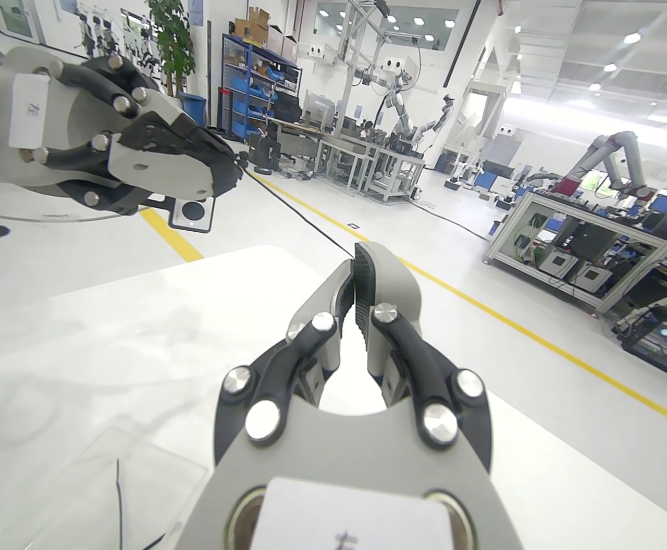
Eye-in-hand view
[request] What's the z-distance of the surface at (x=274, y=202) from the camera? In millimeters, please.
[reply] around 2698 mm
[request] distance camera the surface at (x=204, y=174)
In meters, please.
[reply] around 0.139 m
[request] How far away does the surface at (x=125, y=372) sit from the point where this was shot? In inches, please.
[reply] around 10.6 in
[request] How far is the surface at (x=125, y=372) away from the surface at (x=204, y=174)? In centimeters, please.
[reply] around 28.6 cm
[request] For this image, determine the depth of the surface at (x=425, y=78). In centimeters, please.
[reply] around 506.5 cm
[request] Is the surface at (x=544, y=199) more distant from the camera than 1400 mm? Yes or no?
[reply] yes
